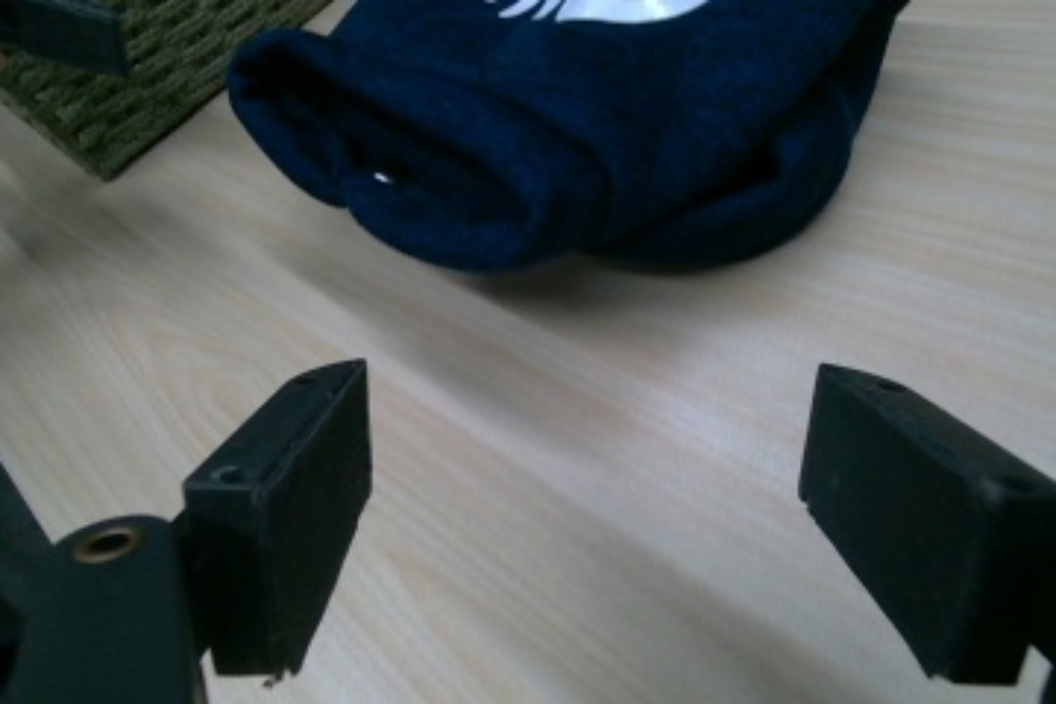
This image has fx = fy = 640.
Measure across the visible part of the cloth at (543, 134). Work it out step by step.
Physical size ≈ 18.9 cm
Edges: (253, 134), (852, 134)
Size in pixels = 852 - 253 = 599 px
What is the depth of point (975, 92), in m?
0.200
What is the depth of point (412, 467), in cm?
18.5
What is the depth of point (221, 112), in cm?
34.9
